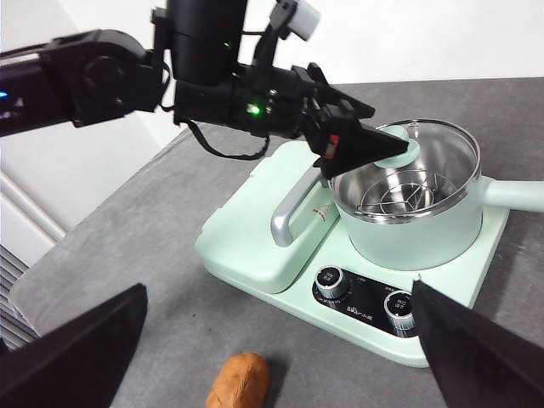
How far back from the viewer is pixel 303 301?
44.6 cm

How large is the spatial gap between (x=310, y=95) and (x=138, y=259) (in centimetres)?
51.2

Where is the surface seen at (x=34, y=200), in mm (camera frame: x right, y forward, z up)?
(-931, 1468, 10)

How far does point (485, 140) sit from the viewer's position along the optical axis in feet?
1.97

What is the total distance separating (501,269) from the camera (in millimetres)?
443

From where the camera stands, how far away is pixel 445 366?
101 mm

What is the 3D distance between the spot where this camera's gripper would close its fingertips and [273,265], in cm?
33.9

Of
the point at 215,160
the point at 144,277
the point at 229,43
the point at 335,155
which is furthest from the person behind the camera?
the point at 215,160

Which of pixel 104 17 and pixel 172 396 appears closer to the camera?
pixel 172 396

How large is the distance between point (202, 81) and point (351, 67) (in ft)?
2.08

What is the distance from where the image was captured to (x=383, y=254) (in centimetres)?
42.1

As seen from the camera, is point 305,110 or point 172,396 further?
point 172,396

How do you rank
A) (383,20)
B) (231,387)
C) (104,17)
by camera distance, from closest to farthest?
(231,387)
(383,20)
(104,17)

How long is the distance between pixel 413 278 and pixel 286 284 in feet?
0.47

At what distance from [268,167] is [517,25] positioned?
0.47 meters

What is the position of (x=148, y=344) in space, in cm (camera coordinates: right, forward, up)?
(-19.0, 56.0, -20.7)

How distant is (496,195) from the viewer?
37.8 centimetres

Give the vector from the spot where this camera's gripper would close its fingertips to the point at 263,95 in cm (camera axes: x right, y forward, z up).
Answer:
(-1.4, 20.9, 12.3)

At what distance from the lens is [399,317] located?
1.213ft

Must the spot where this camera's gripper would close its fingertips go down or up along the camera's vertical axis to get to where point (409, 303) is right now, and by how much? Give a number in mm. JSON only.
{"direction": "down", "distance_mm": 69}

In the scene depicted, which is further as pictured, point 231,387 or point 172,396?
point 172,396

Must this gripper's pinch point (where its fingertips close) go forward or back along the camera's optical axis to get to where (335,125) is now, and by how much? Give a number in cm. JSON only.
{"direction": "forward", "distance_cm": 22.0}

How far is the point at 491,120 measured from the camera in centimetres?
62.7

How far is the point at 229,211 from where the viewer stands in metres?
0.57

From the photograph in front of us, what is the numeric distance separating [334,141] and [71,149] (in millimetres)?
1410

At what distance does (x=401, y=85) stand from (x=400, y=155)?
48.3 centimetres

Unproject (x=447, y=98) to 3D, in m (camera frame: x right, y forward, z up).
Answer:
(0.314, 0.717, 0.195)
